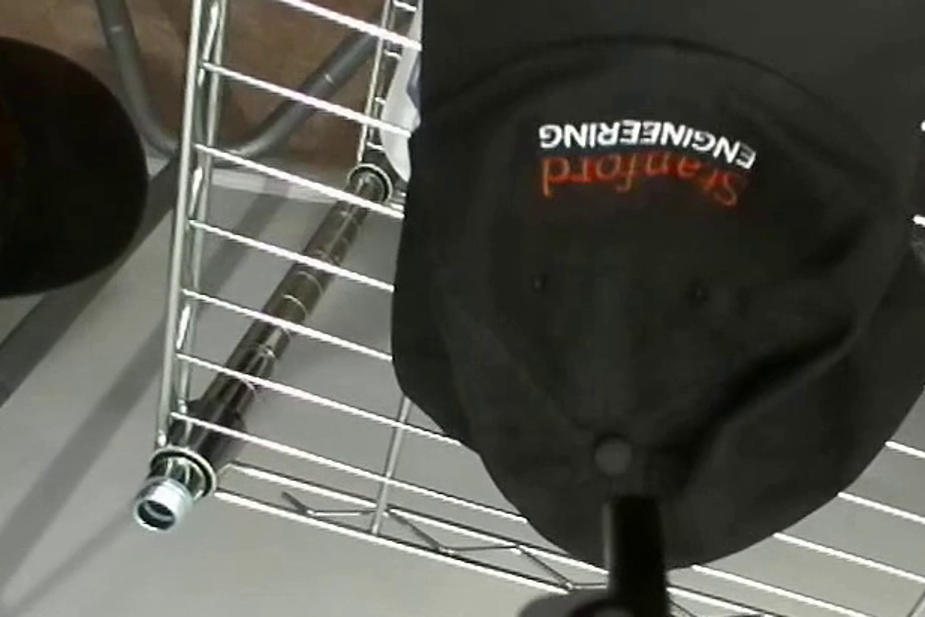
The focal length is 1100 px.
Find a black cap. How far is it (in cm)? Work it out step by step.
Location: (668, 315)
Opposite edges: (402, 244), (908, 246)
Size in the image = sqrt((908 - 402)^2 + (246 - 244)^2) = 506 px
True size ≈ 16.6 cm
Distance = focal length * true size / size in the image = 1100 * 16.6 / 506 = 36.1 cm
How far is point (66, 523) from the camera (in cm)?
87.8
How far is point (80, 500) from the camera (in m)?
0.901
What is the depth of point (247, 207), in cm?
133.3
